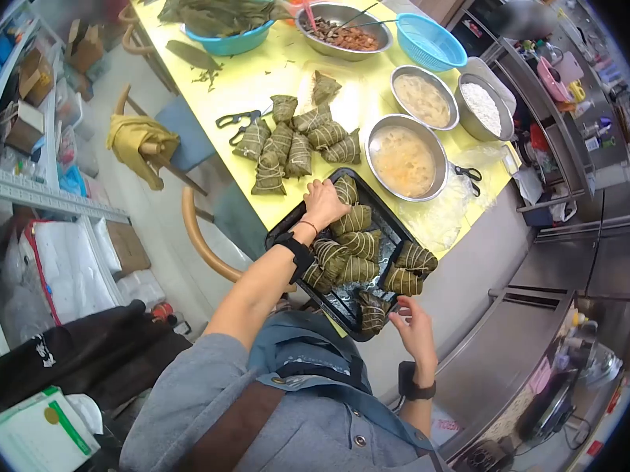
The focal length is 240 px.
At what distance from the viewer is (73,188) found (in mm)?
770

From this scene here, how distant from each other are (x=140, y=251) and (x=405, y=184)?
1420mm

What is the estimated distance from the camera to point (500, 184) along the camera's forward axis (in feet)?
2.182

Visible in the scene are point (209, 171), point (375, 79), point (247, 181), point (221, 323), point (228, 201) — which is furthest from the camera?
point (209, 171)

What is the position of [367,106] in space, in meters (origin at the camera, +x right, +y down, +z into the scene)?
(0.157, -0.373, 0.617)

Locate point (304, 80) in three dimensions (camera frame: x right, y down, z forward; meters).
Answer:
(-0.024, -0.452, 0.599)

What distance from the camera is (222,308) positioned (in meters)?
0.280

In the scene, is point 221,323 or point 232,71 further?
point 232,71

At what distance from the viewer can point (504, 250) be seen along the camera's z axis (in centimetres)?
138.6

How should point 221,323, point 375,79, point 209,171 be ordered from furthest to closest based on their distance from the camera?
point 209,171 > point 375,79 > point 221,323

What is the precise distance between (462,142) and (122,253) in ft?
5.260

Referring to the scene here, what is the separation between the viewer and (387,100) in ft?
2.073

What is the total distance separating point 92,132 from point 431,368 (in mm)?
2175

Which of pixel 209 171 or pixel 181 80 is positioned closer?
pixel 181 80

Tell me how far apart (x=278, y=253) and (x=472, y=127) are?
2.709ft

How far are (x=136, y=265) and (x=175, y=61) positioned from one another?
109.4cm

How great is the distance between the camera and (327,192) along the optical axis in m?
0.474

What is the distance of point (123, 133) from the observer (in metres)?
0.561

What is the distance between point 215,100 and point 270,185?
33.4 centimetres

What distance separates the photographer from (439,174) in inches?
23.43

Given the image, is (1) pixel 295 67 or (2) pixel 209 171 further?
(2) pixel 209 171

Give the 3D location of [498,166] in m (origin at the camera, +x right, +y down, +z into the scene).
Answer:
(0.699, -0.257, 0.691)

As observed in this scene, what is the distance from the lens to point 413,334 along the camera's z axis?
1.209ft
